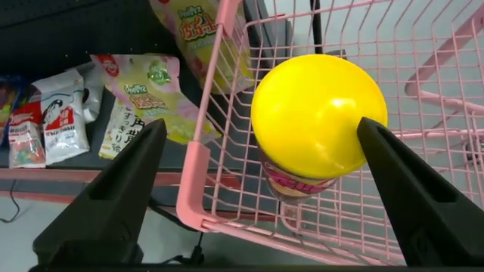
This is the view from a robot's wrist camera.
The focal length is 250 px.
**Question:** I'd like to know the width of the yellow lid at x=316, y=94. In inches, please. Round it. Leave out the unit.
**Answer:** 2

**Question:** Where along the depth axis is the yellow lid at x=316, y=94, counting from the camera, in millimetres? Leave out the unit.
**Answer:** 118

